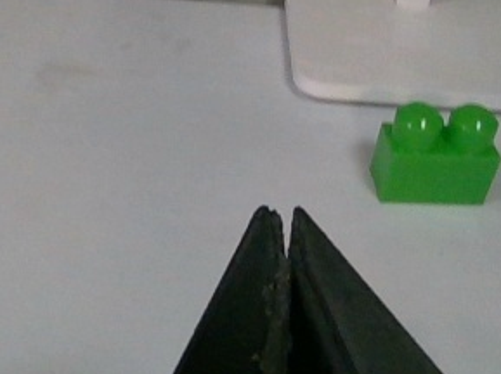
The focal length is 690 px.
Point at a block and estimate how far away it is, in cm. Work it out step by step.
Position in the image: (425, 161)
Endpoints: (375, 151), (498, 155)
Apparent span = sqrt((498 - 375)^2 + (155 - 151)^2) = 123 px
Real span: about 6.8 cm
Distance from the camera = focal length * real span / apparent span = 690 * 6.8 / 123 = 38.1 cm
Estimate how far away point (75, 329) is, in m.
0.330
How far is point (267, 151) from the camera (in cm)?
44.9
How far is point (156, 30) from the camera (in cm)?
57.8
